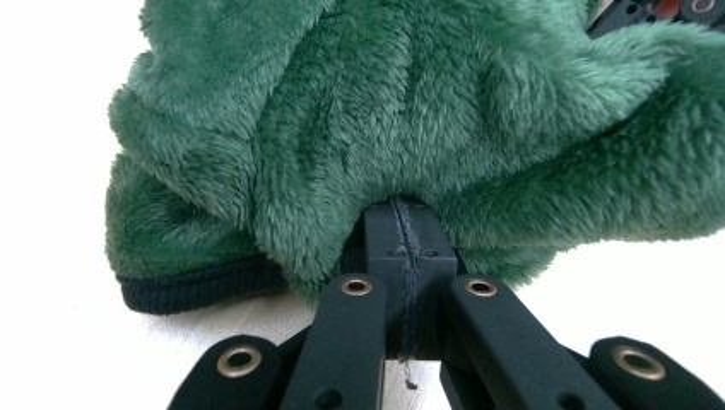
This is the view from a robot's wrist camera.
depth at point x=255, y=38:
9.0 centimetres.
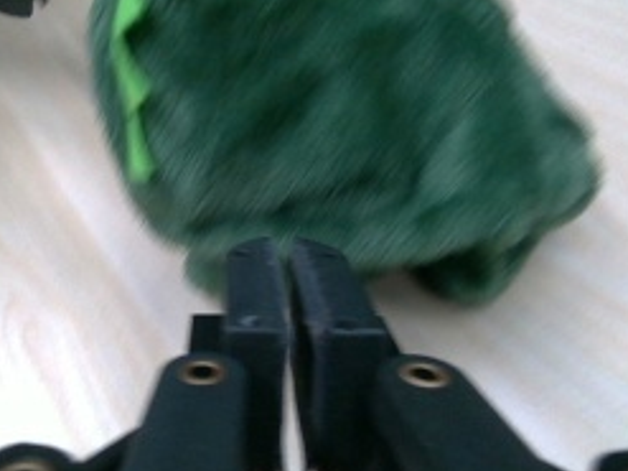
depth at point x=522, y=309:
18.7 centimetres.
